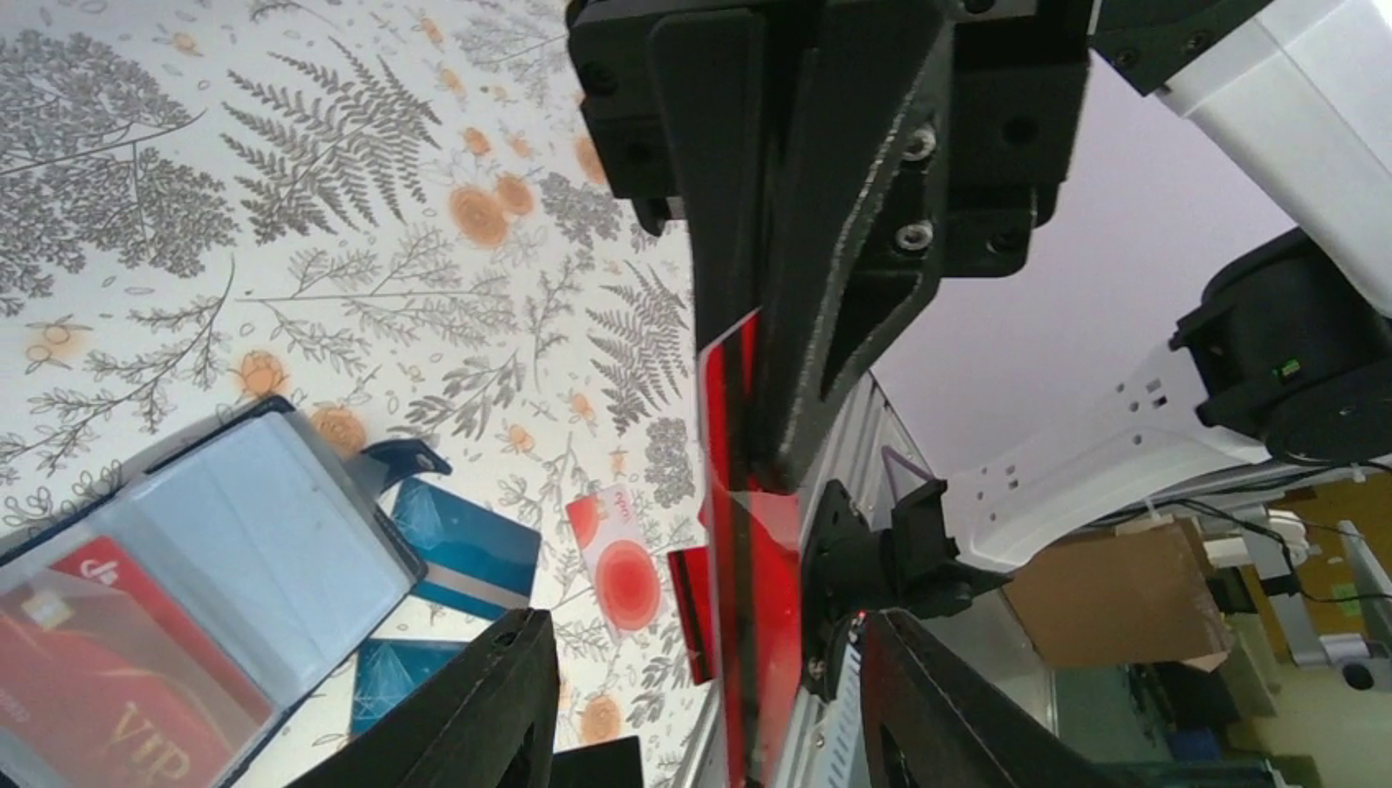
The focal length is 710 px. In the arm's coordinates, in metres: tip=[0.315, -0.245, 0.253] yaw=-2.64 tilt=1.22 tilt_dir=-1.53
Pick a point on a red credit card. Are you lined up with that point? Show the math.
Red credit card: at (128, 696)
Where the gripper would land if lowered vertically: (155, 757)
Gap right in the image ≈ -0.013 m
Gap up in the image ≈ 0.016 m
Image right, in the arm's axes = (cos(yaw), sin(yaw)) = (cos(-2.64), sin(-2.64)) = (-0.877, -0.481)
Image up, in the arm's axes = (-sin(yaw), cos(yaw)) = (0.481, -0.877)
Move = gap right × image right + gap up × image up = -0.013 × (-0.877, -0.481) + 0.016 × (0.481, -0.877) = (0.019, -0.008) m
Target = tip + move = (0.315, -0.245) + (0.019, -0.008) = (0.334, -0.253) m
Length of the move = √(0.019² + (-0.008)²) = 0.021 m
Lined up (within 0.02 m)? 0.021 ≥ 0.02, so no
